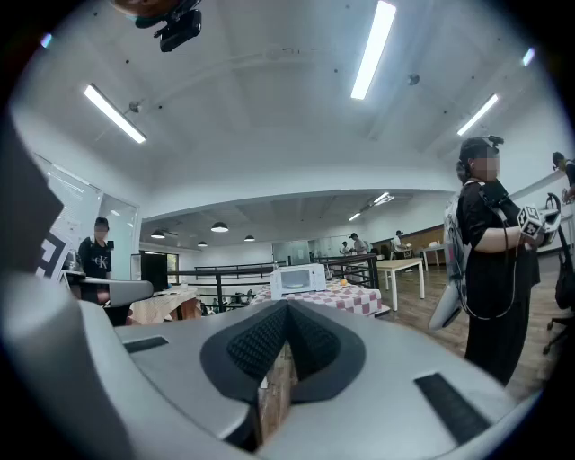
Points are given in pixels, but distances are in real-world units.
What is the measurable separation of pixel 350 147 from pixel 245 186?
2.237 metres

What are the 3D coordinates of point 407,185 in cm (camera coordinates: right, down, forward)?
(249.2, -89.4, 218.1)

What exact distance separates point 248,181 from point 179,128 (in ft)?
6.404

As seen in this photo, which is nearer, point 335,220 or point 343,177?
point 343,177

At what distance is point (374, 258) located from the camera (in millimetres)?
1957

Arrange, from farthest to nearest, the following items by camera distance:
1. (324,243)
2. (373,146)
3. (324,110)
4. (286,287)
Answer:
1. (324,243)
2. (373,146)
3. (324,110)
4. (286,287)

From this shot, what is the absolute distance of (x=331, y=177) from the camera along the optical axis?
2.240 meters

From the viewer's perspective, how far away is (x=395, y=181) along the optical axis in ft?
7.235

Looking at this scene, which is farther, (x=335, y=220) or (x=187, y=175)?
(x=335, y=220)

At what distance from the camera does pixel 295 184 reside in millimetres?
2214

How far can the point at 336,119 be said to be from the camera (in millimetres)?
2197

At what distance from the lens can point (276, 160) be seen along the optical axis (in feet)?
7.640

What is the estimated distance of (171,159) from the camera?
2423mm

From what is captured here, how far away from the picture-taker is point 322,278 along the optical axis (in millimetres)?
1193

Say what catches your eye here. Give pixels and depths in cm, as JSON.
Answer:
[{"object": "microwave", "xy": [298, 280], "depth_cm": 141.5}]

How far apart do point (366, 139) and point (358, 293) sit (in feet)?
10.348

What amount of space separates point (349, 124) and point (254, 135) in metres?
1.983

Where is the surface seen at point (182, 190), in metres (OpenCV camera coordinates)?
(-2.069, -0.752, 2.252)
